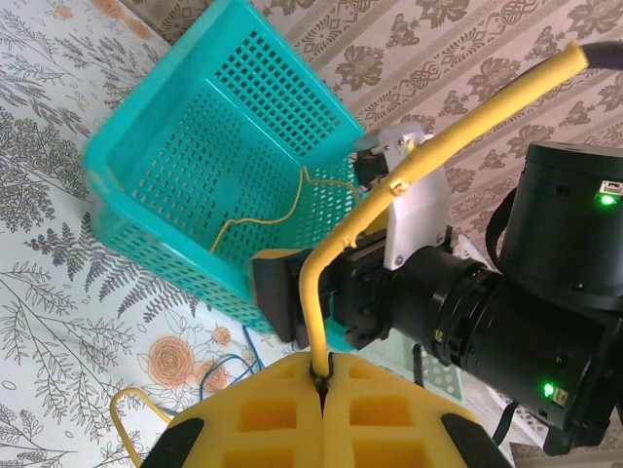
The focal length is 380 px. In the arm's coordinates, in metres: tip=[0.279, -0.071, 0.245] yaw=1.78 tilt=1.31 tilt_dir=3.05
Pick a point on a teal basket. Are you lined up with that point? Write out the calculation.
Teal basket: pixel (206, 146)
Going straight down, the gripper lands: below the image
Offset right in the image ~ 0.039 m
Offset up in the image ~ 0.340 m
Image right, in the arm's axes = (cos(yaw), sin(yaw)) = (cos(1.78), sin(1.78)) = (-0.208, 0.978)
Image up, in the arm's axes = (-sin(yaw), cos(yaw)) = (-0.978, -0.208)
Move = offset right * image right + offset up * image up = 0.039 * (-0.208, 0.978) + 0.340 * (-0.978, -0.208) = (-0.341, -0.033) m
Target = tip + move = (0.279, -0.071) + (-0.341, -0.033) = (-0.062, -0.104) m
Length of the move = sqrt((-0.341)**2 + (-0.033)**2) = 0.343 m
Lined up (within 0.02 m)? 0.343 >= 0.02, so no
